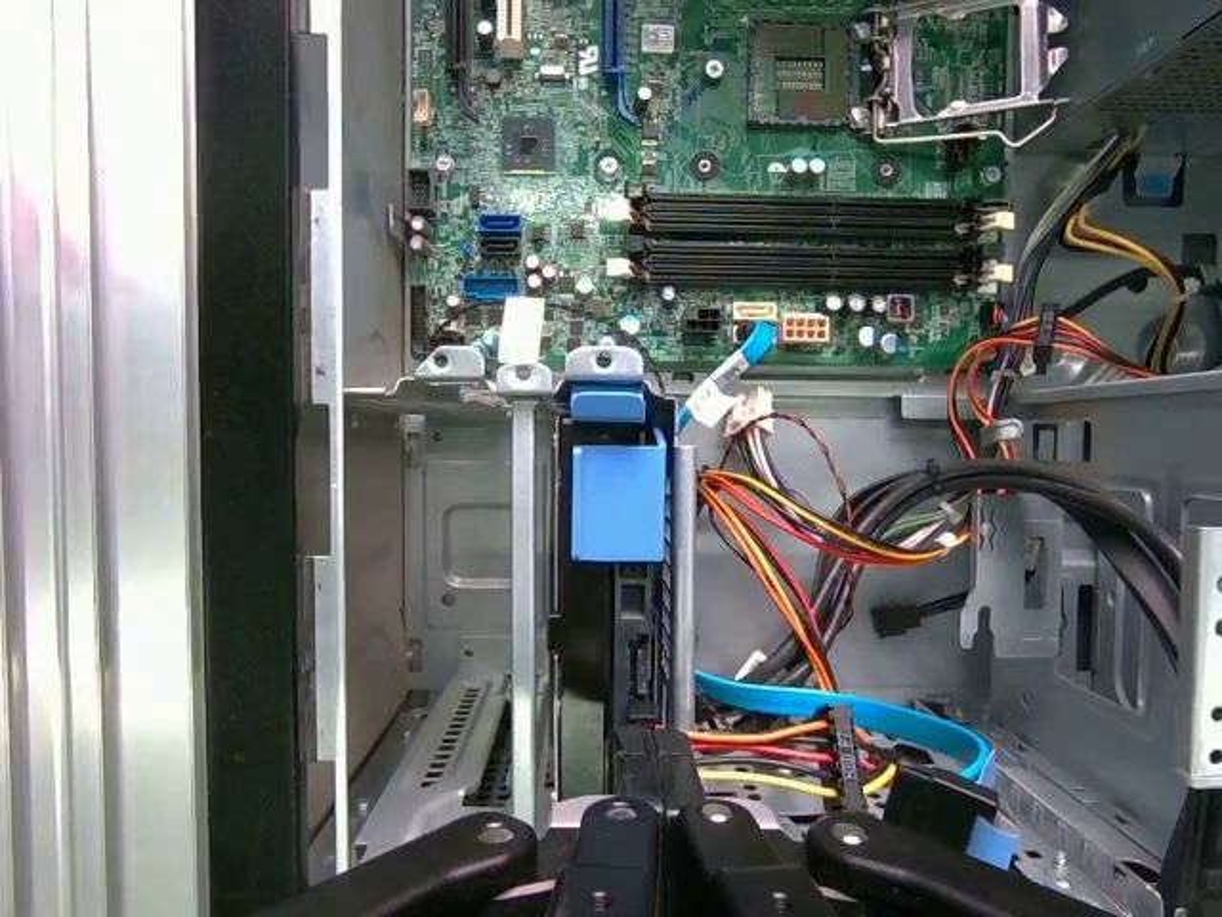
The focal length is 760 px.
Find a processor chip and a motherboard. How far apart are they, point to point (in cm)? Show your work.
Processor chip: at (799, 81), depth: about 31.0 cm
Motherboard: at (663, 170), depth: about 31.0 cm
Difference across the image: about 6.8 cm
Depth difference = 31.0 - 31.0 = 0.0 cm
Distance = sqrt(difference across the image^2 + depth difference^2) = sqrt(6.8^2 + 0.0^2) = 6.8 cm
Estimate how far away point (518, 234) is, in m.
0.30
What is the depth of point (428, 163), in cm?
30.6
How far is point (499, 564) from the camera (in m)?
0.33
